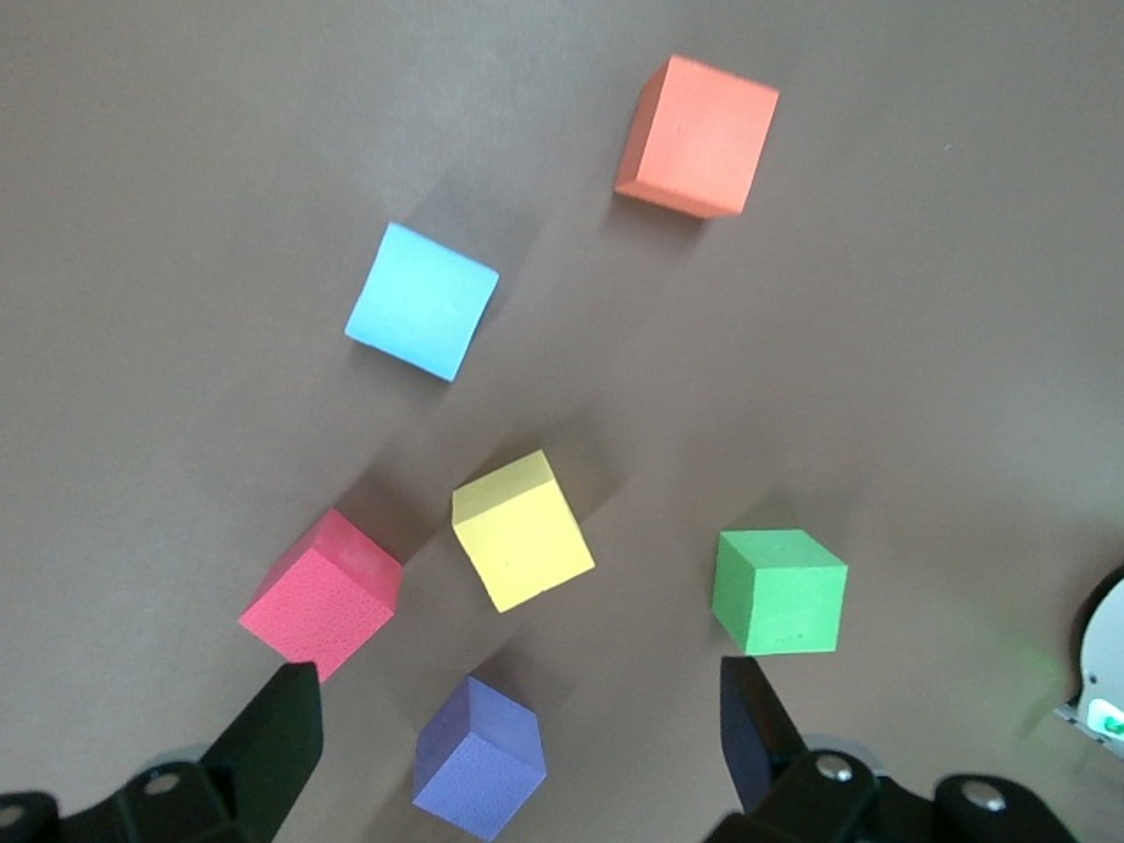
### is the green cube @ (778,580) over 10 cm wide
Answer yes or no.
no

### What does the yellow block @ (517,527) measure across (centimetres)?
6.1 cm

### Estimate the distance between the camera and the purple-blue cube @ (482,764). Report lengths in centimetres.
41.3 cm

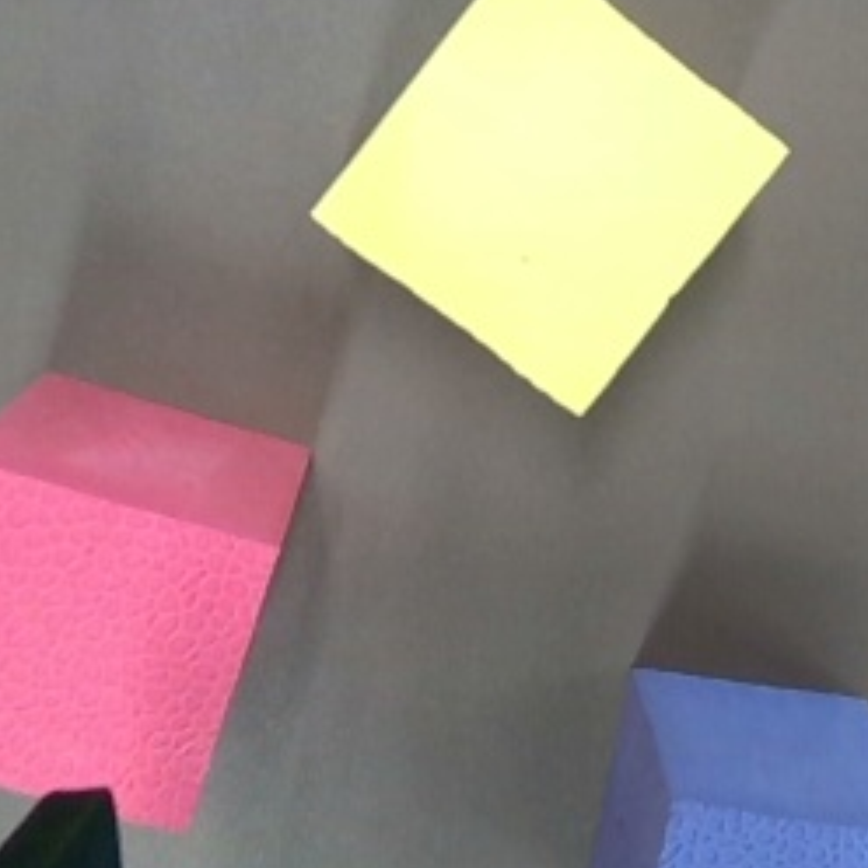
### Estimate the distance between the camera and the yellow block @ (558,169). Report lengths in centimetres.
23.8 cm

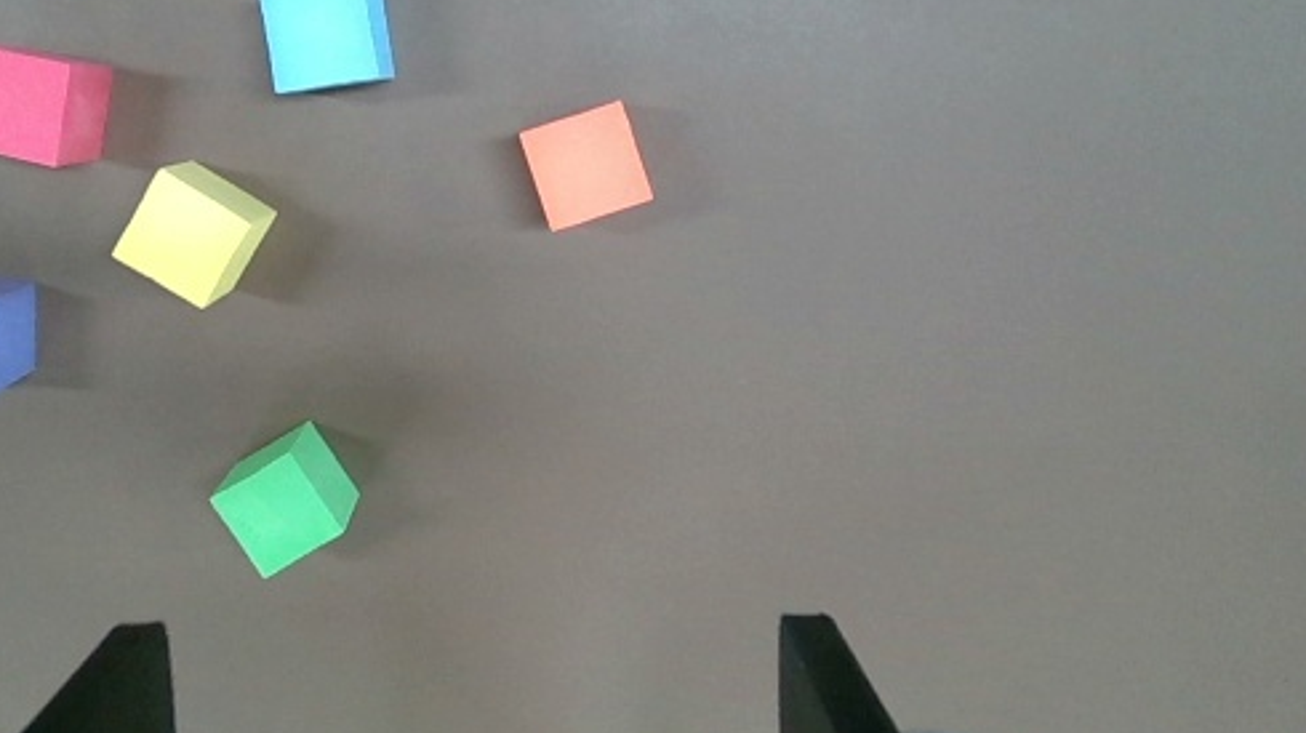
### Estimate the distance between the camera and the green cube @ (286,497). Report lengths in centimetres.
62.5 cm

